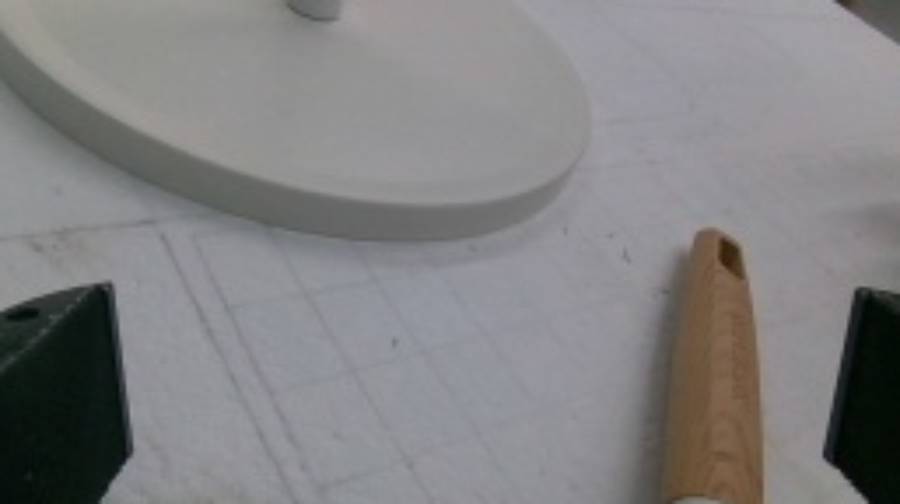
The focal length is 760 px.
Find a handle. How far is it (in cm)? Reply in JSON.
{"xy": [716, 428], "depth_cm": 16.6}
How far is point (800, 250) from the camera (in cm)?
28.0
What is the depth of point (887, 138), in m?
0.41
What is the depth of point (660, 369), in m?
0.20
